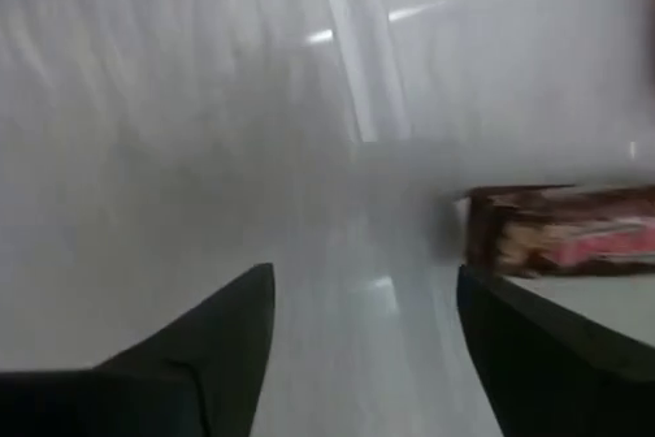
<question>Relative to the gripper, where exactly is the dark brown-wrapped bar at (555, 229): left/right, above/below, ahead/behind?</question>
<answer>0.059m to the right, 0.006m up, 0.022m forward</answer>
